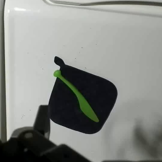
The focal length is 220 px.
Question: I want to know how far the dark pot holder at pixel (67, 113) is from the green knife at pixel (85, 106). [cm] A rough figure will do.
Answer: approx. 5 cm

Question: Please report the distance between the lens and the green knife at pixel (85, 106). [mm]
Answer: approx. 574 mm

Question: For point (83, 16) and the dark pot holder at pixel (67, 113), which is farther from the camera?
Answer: the dark pot holder at pixel (67, 113)

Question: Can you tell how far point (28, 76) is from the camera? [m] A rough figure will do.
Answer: approx. 0.56 m

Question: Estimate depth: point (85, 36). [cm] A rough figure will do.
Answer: approx. 52 cm

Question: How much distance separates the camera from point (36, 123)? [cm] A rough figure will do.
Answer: approx. 13 cm

